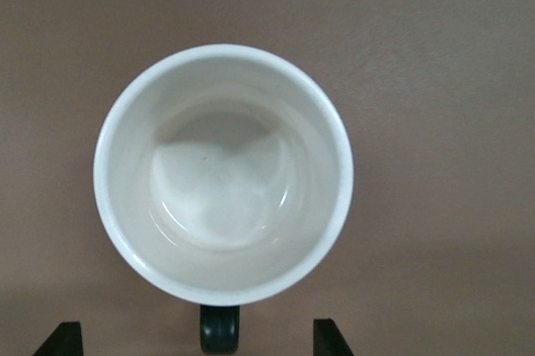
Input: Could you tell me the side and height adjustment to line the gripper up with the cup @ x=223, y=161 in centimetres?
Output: right: 1.1 cm, up: 6.4 cm
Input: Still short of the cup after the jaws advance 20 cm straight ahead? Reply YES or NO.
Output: NO
